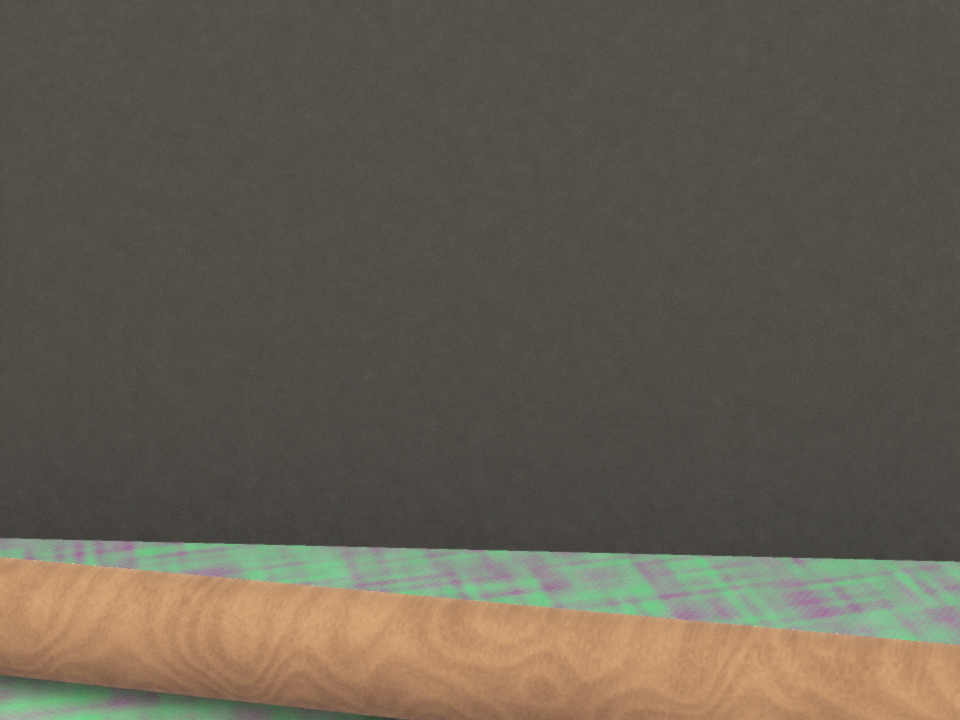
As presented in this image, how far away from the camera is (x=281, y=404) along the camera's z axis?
46.8cm

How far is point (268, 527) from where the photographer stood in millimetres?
479

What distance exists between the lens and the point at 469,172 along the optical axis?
44.5 centimetres

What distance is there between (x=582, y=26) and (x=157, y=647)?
0.163m

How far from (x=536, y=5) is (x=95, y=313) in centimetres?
13.0

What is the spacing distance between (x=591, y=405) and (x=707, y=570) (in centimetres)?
4.7

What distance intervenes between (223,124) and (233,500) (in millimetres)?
93

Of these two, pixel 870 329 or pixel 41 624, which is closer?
pixel 41 624

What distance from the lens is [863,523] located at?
0.458 metres

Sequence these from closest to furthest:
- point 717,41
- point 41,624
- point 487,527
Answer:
1. point 41,624
2. point 717,41
3. point 487,527

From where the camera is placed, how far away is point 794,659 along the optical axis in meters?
0.360

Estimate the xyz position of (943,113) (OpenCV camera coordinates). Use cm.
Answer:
(10.1, -5.4, 42.7)

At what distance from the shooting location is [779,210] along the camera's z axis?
1.437ft

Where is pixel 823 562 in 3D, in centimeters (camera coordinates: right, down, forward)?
(8.1, 4.8, 46.0)

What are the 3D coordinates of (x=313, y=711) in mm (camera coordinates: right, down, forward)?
(-34, 71, 397)

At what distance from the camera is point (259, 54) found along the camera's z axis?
44.3cm

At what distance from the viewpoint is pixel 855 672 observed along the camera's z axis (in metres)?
0.356

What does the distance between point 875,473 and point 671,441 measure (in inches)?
1.88

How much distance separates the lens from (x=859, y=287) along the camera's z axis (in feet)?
1.446

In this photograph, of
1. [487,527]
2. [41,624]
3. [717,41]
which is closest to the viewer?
[41,624]

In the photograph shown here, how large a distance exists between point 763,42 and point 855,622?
129 mm

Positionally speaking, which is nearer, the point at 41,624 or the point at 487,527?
the point at 41,624
